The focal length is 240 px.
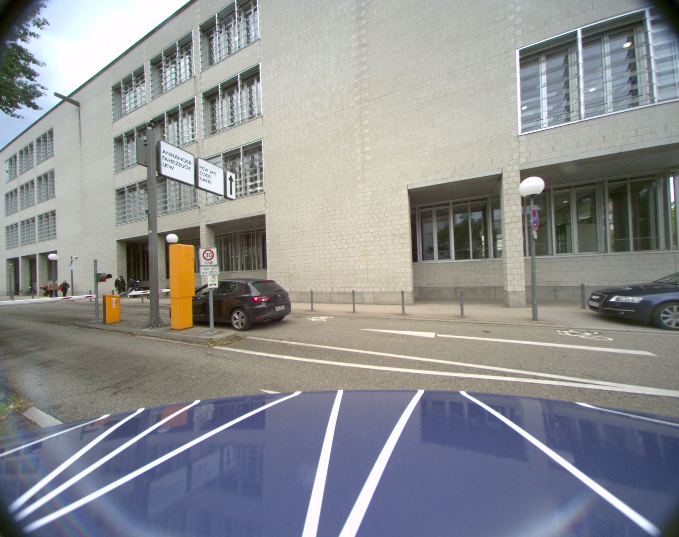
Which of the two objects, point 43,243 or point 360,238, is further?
point 43,243

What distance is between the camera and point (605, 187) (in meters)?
9.18

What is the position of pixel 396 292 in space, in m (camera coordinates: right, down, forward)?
(2.33, 0.90, 9.94)

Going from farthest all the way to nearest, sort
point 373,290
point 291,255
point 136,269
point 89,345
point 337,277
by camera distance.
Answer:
point 136,269 > point 291,255 > point 337,277 > point 373,290 > point 89,345

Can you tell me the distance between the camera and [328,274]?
11.3m

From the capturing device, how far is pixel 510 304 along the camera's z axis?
830 cm

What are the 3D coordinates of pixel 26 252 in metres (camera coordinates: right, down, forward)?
(-36.97, -2.22, 28.02)

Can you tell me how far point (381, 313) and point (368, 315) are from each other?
1.93ft

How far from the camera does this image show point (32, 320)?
10.2m

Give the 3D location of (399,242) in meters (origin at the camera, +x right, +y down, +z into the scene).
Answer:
(2.45, -1.17, 9.87)

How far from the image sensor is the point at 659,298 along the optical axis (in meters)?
5.64

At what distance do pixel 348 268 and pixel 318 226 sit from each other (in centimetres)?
254

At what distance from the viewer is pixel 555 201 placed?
1213cm

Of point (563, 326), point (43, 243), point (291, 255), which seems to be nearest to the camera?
point (563, 326)

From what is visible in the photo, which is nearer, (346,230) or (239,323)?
(239,323)

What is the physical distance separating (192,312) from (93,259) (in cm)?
2324

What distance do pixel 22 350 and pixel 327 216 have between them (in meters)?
10.0

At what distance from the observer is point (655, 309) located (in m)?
5.36

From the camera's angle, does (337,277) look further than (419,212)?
No

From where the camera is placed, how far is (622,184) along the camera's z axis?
353 inches

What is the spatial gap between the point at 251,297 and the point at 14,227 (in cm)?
4605

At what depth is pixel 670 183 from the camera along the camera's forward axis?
30.0 ft

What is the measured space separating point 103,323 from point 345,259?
9.42m
